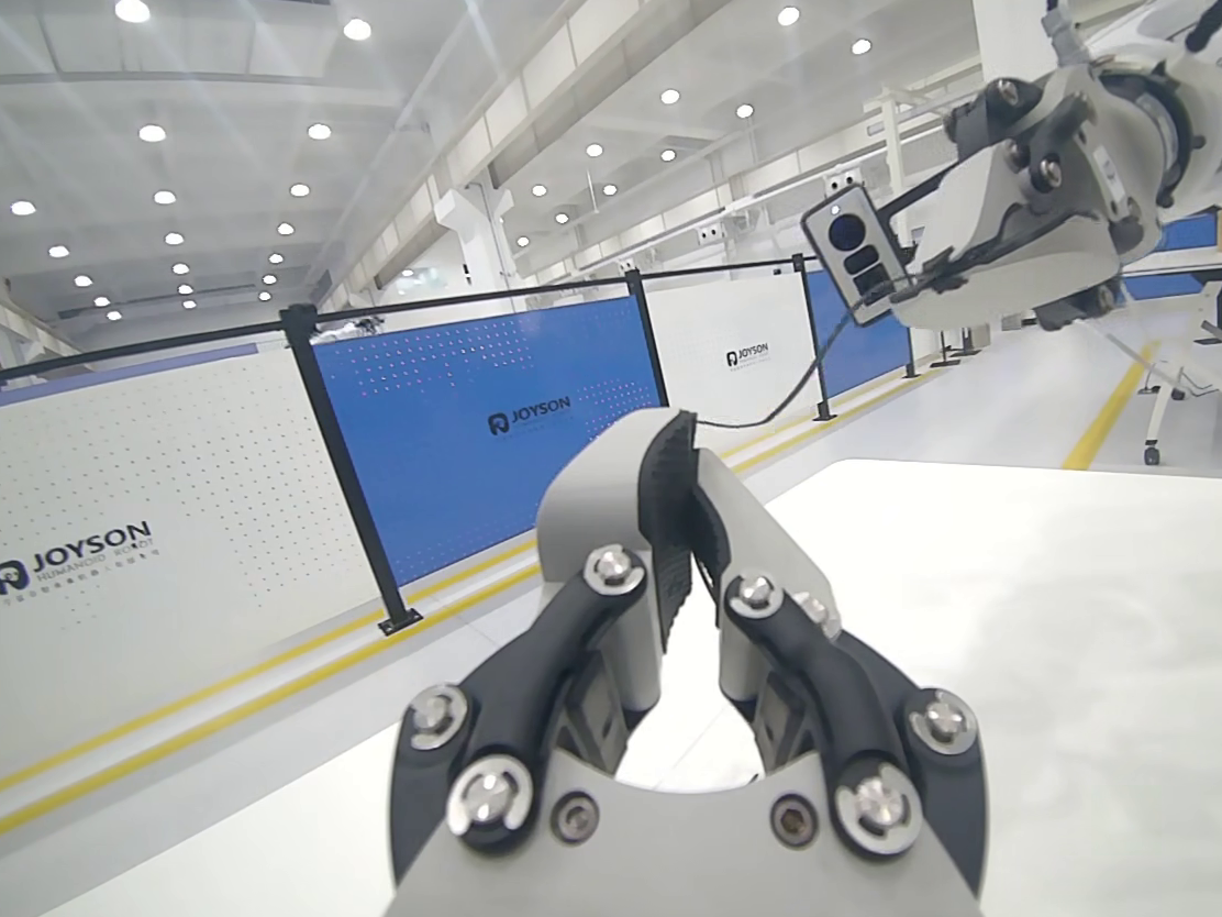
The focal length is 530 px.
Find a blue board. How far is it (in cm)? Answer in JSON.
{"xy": [462, 420], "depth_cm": 206.9}
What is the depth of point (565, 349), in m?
2.342
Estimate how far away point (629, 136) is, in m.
5.549
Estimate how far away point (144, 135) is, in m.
3.799
